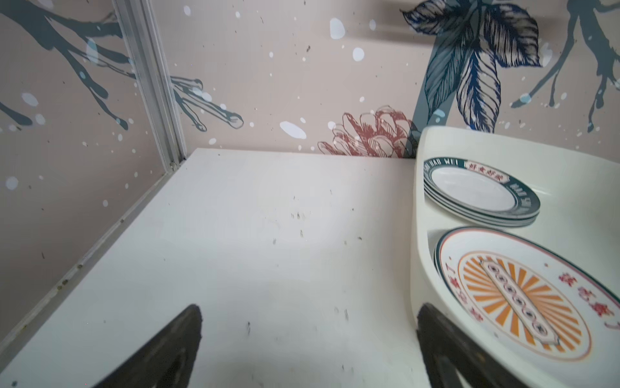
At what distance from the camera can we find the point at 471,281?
0.834 ft

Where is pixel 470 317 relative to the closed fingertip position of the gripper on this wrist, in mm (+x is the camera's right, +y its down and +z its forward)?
(104, 26, 45)

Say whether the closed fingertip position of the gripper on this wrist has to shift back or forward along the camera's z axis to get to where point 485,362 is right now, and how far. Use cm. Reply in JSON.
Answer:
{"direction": "back", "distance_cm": 3.0}

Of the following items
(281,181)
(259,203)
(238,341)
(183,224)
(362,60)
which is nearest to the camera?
(238,341)

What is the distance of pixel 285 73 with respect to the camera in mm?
452

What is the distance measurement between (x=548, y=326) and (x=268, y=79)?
52.7 cm

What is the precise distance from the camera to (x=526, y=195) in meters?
0.368

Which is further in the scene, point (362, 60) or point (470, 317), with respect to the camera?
point (362, 60)

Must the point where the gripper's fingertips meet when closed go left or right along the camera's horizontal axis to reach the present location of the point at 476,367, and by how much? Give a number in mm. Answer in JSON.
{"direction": "right", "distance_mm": 50}

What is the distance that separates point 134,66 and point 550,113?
35.38 inches

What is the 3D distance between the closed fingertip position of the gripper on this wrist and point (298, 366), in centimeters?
13.1

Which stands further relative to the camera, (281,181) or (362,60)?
(362,60)

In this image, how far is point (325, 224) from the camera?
0.330m

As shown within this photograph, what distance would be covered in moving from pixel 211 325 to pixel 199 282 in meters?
0.050

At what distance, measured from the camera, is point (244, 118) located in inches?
19.25

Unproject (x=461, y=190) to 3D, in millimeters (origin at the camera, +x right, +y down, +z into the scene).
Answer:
(269, 3, 384)

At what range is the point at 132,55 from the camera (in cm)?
38.3

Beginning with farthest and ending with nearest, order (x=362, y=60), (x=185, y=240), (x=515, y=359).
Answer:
(x=362, y=60) → (x=185, y=240) → (x=515, y=359)

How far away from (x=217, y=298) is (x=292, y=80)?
399mm

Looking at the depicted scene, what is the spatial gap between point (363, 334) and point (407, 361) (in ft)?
0.135

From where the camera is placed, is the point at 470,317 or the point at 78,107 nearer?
the point at 470,317

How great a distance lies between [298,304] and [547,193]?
0.520 meters

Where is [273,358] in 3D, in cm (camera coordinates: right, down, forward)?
(-3.1, 13.8, 19.1)

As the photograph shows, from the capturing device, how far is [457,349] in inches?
2.78

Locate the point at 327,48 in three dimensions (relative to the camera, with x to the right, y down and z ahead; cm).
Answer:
(3.8, -26.1, 43.4)

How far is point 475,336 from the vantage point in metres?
0.131

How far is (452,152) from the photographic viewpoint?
1.525ft
